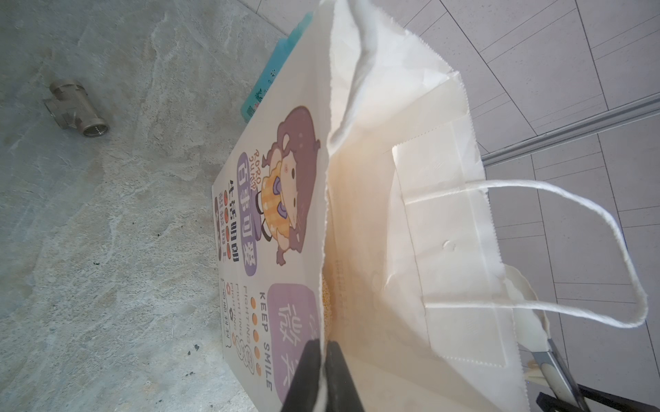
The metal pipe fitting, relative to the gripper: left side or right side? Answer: left
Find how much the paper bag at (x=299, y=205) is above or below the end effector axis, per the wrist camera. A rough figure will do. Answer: up by 4 centimeters
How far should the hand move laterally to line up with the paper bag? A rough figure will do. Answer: left by 1 centimeter
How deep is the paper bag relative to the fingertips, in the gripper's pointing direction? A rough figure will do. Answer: 4 centimeters
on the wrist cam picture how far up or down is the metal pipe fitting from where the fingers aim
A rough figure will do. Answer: up by 7 centimeters
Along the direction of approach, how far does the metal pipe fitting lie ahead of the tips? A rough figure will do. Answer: 20 centimeters
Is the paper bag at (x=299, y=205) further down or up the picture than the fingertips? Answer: up
